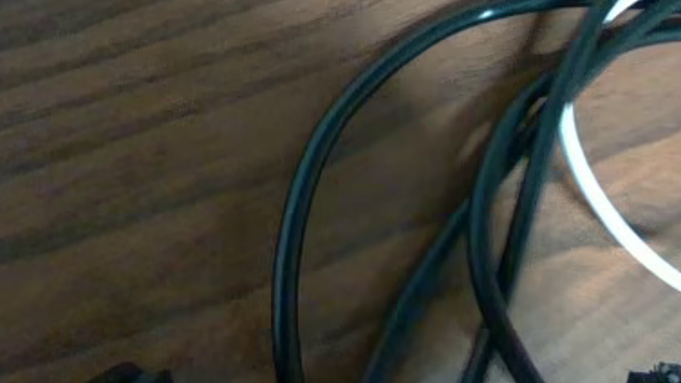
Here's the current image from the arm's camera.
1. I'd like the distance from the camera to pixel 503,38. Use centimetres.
approximately 12.5 centimetres
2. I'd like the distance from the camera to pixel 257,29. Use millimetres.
approximately 114 millimetres
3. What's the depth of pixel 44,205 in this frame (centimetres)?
approximately 10.4 centimetres
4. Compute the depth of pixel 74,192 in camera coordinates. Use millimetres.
approximately 105 millimetres
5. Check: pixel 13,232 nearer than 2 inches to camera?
no
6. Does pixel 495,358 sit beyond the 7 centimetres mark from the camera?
yes
